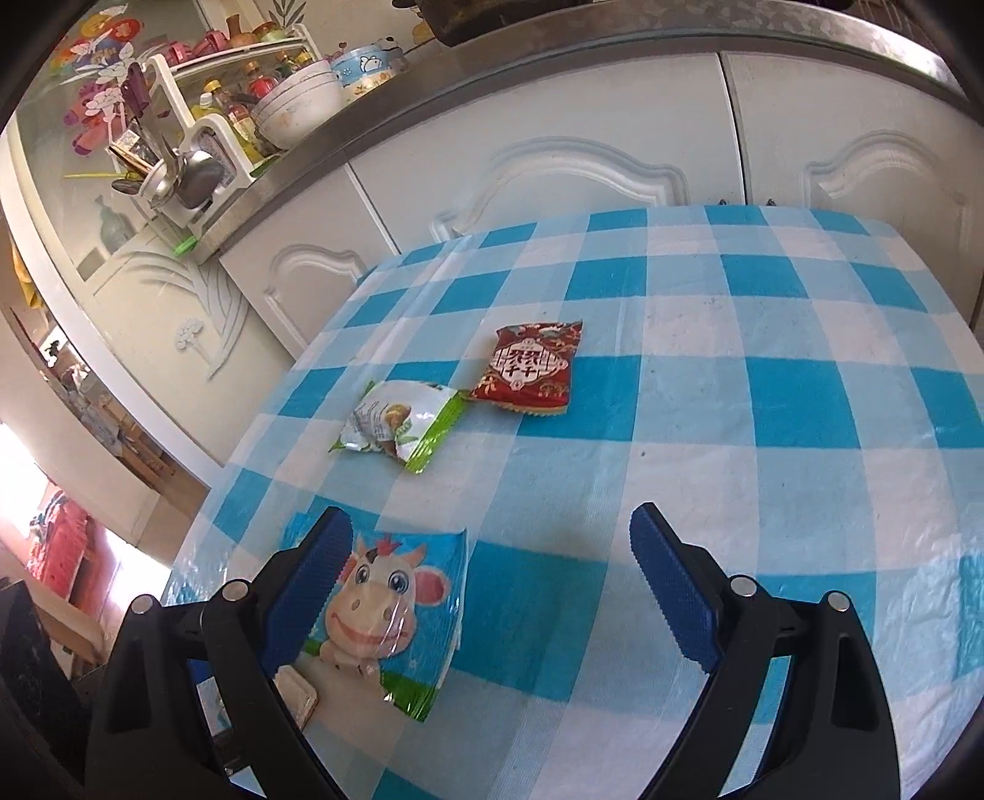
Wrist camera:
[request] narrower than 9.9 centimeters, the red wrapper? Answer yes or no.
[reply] Yes
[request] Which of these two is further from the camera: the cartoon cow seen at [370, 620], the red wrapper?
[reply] red wrapper
